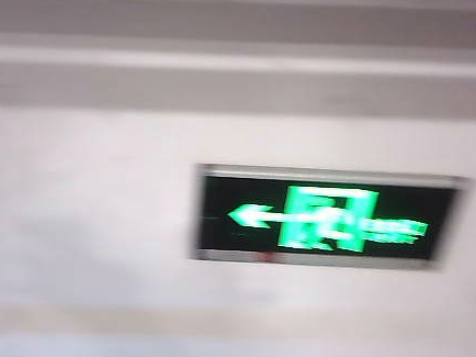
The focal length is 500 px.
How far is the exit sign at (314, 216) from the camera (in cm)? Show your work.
True span ~ 36.7 cm
Opposite edges: (201, 211), (447, 223)
Span in the image = sqrt((447 - 201)**2 + (223 - 211)**2) = 246 px
Distance = focal length * true span / span in the image = 500 * 36.7 / 246 = 74.6 cm
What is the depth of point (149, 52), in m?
0.631
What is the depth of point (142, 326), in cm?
82.9
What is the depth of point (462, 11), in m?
0.616
